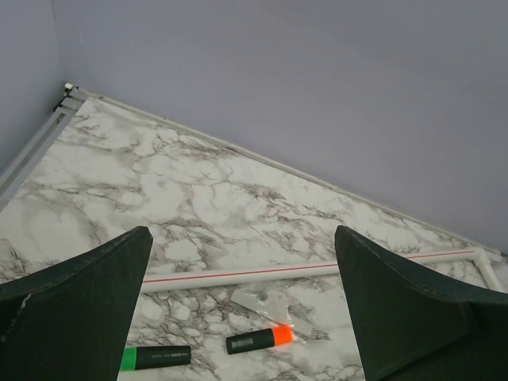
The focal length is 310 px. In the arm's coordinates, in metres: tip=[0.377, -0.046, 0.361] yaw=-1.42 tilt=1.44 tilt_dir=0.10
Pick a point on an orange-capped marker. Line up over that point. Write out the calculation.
Orange-capped marker: pixel (274, 336)
Going straight down, the gripper lands at: (158, 335)
Gap right in the image: about 0.173 m
Gap up in the image: about 0.005 m
Image right, in the arm's axes = (cos(yaw), sin(yaw)) = (cos(-1.42), sin(-1.42)) = (0.150, -0.989)
Image up, in the arm's axes = (-sin(yaw), cos(yaw)) = (0.989, 0.150)
Move = gap right * image right + gap up * image up = 0.173 * (0.150, -0.989) + 0.005 * (0.989, 0.150) = (0.031, -0.170) m
Target = tip + move = (0.377, -0.046) + (0.031, -0.170) = (0.408, -0.216) m
Distance to move = sqrt(0.031^2 + (-0.170)^2) = 0.173 m
Lined up already (within 0.02 m)? 0.173 >= 0.02, so no
